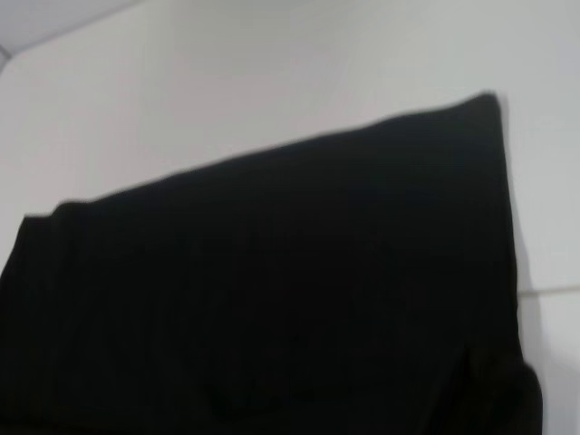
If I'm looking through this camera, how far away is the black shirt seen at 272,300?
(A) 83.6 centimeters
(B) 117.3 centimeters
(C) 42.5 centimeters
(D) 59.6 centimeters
C
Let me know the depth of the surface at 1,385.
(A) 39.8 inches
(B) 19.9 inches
B
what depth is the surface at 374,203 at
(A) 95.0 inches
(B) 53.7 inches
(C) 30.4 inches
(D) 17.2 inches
D
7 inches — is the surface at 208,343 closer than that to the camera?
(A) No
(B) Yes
A
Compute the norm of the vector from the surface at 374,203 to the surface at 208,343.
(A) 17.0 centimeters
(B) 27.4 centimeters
A
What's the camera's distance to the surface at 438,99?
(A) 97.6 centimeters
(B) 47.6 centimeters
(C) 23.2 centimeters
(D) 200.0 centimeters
B
